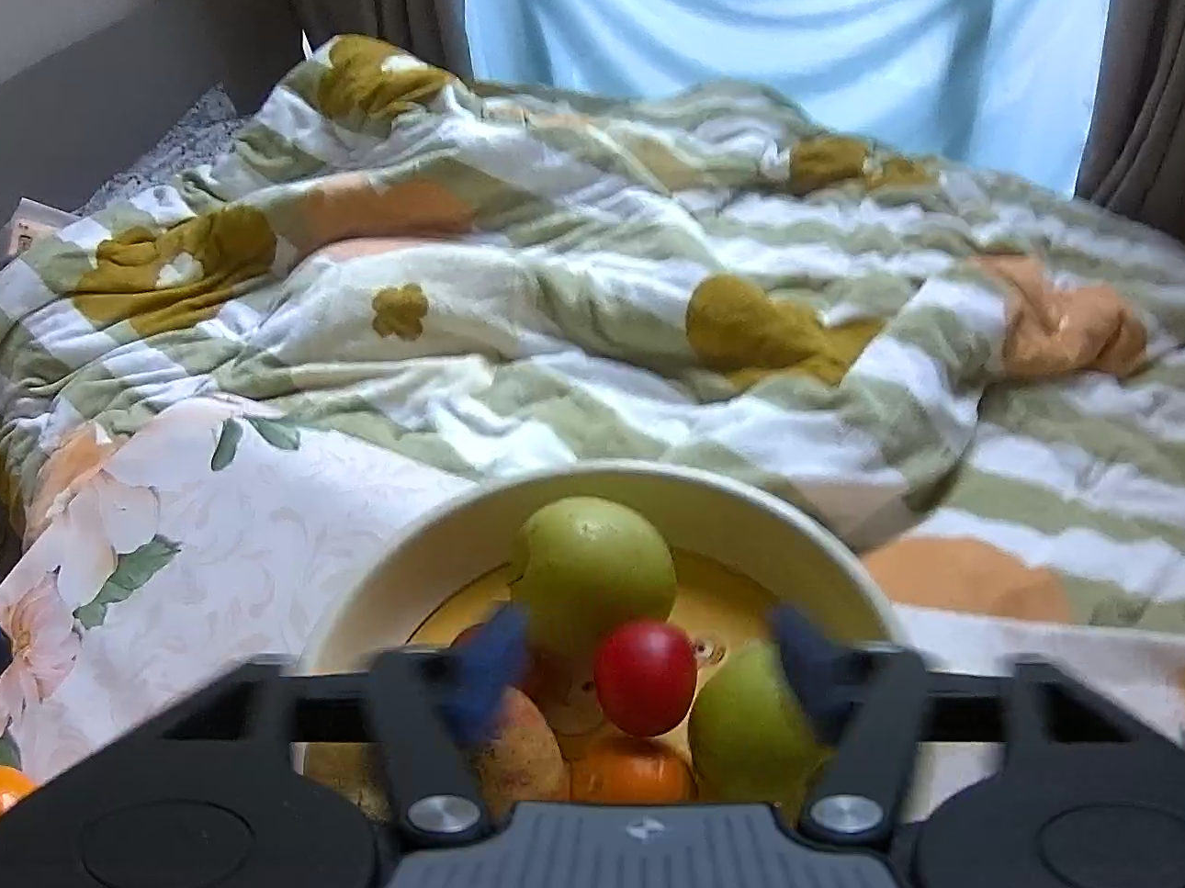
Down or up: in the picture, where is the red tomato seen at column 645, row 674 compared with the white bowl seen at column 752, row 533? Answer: down
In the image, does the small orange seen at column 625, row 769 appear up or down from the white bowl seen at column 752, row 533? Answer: down
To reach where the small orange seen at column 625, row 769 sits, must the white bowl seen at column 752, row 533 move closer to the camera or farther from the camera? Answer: closer
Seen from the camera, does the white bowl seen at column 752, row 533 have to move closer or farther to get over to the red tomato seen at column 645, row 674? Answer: closer
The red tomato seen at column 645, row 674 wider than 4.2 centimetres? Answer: no
